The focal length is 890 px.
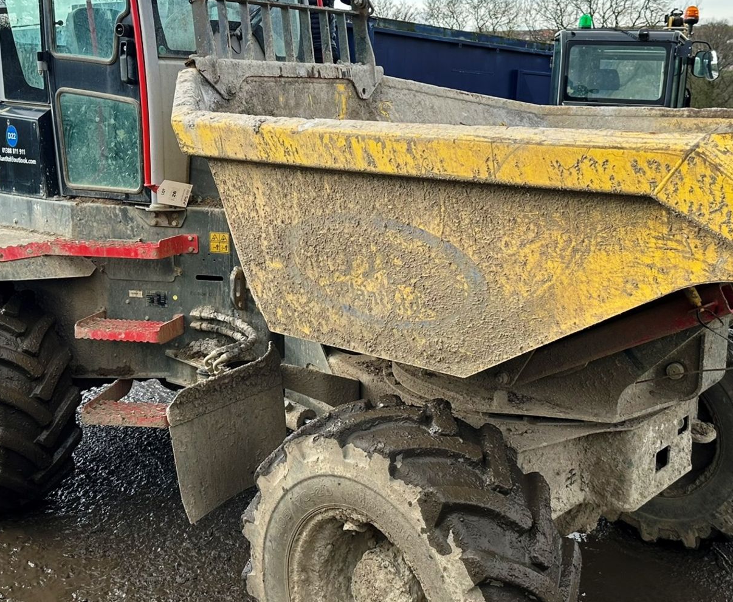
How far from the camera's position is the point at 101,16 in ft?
11.2

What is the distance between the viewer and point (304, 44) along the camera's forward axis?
382 centimetres

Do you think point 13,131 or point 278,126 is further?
point 13,131

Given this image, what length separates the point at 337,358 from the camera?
114 inches

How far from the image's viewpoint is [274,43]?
12.2ft

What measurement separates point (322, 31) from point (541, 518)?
2434mm

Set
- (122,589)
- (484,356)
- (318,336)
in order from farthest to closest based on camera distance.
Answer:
(122,589) → (318,336) → (484,356)

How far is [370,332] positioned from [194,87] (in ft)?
3.58

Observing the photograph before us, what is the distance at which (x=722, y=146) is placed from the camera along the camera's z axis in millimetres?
1519

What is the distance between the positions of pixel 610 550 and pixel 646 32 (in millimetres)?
5981

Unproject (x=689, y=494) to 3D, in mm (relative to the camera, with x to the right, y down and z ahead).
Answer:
(1263, 755, 3449)

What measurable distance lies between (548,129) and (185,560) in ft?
8.09

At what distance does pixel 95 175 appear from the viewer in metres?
3.57

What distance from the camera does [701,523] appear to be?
343cm

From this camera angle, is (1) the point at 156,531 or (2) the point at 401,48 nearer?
(1) the point at 156,531

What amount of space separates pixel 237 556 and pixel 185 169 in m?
1.53

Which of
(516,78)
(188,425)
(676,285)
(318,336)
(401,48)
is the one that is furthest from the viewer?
(516,78)

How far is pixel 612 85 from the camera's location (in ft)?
27.7

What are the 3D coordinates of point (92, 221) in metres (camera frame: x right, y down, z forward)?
(-1.08, -0.32, 3.58)

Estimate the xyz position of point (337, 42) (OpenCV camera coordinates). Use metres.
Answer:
(-0.13, -1.17, 3.99)

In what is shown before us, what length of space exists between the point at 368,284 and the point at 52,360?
2.00 metres

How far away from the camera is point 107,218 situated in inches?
139

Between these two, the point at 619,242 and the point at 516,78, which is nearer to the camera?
the point at 619,242
